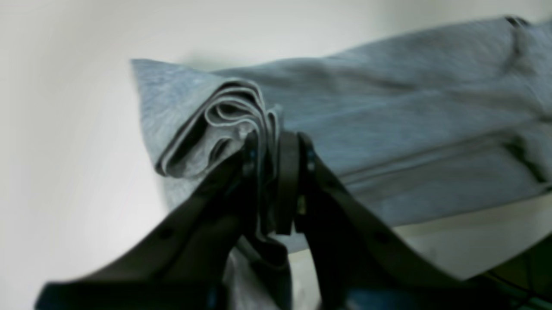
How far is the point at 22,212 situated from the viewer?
0.173m

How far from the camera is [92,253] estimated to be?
0.584 feet

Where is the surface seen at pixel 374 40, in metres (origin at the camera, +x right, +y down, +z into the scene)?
(0.077, -0.096, 0.190)

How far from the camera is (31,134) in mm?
171

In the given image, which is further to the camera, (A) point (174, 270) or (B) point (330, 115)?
(B) point (330, 115)

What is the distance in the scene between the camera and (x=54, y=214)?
0.573 ft

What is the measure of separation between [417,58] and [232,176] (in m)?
0.183

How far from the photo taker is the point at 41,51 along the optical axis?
0.170m

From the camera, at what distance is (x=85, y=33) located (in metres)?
0.172

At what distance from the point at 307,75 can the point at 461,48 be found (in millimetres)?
131

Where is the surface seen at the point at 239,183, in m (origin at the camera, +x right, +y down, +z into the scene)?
(-0.015, 0.010, 0.087)

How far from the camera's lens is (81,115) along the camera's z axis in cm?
17.4

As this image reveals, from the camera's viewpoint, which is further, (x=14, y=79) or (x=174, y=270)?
(x=14, y=79)

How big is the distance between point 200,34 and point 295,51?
7.4cm

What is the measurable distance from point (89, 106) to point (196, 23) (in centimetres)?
10.2

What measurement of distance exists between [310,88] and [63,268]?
0.769 ft

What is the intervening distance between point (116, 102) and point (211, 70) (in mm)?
75

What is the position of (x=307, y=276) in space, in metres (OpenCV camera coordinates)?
(0.020, 0.090, 0.177)

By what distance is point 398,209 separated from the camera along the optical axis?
192mm

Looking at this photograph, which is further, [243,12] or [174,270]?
[243,12]

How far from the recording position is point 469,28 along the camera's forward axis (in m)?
0.194
